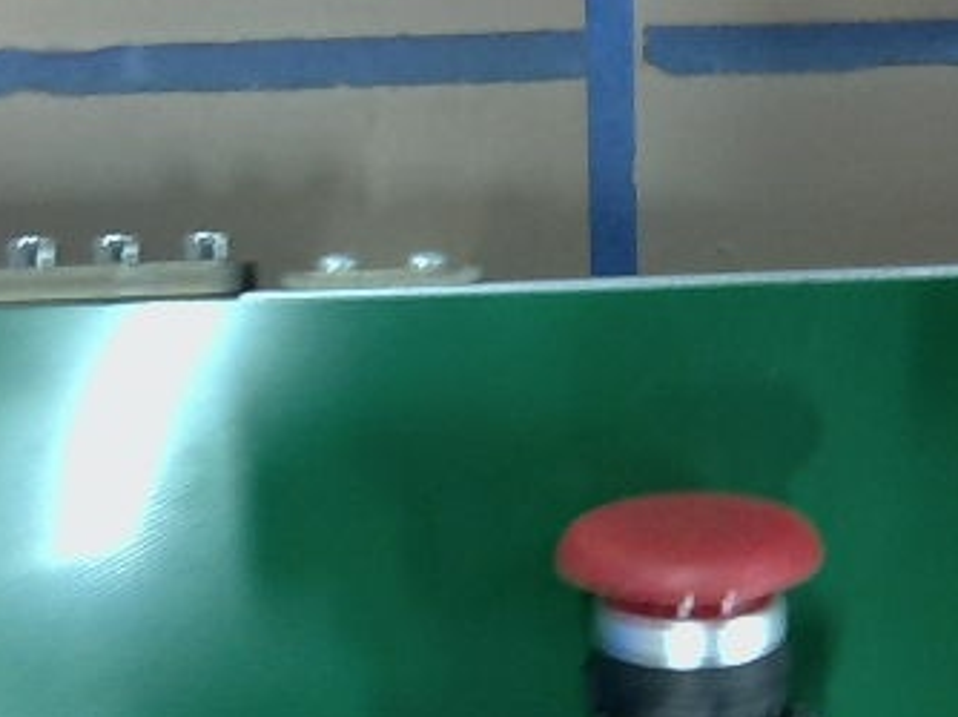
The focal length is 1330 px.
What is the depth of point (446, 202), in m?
0.280
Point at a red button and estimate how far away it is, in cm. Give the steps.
Location: (661, 554)
Edge pixels: (557, 554), (821, 554)
Size in pixels = 821 - 557 = 264 px
Actual size ≈ 4.2 cm
Distance = focal length × actual size / size in pixels = 1330 × 4.2 / 264 = 21.2 cm
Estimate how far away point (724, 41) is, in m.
0.275
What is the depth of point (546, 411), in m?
0.217
